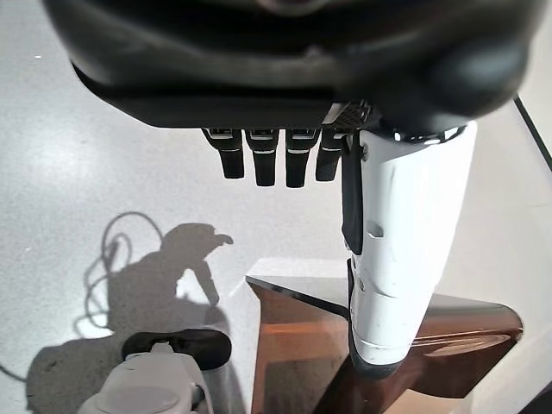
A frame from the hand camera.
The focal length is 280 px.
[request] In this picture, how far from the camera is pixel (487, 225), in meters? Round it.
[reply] The depth is 1.02 m.
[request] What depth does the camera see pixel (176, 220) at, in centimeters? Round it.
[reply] It's 56 cm away.
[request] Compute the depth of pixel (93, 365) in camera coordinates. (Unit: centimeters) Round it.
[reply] Close to 44 cm.
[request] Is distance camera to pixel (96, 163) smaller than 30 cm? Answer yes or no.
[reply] No.
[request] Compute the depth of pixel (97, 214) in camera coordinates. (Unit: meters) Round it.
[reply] 0.51 m, roughly.
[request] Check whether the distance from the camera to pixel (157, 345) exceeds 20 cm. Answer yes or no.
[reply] Yes.
